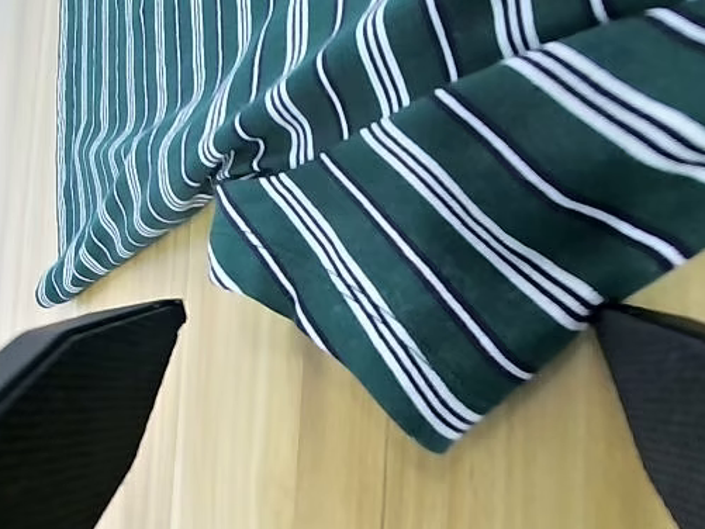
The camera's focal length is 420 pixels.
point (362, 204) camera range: 120 mm
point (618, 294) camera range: 88 mm
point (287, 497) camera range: 149 mm
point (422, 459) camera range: 117 mm
